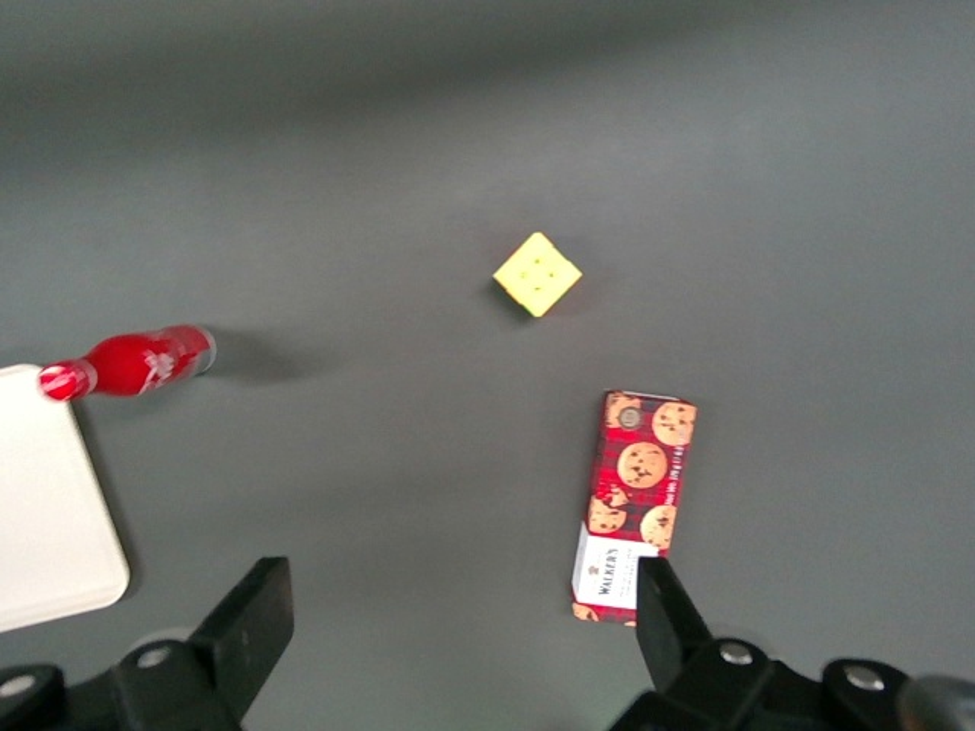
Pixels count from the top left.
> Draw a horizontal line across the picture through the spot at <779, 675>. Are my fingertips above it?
yep
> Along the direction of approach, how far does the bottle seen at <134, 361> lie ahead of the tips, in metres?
roughly 0.321 m
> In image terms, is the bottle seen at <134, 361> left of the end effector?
yep
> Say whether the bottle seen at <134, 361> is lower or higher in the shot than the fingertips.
higher
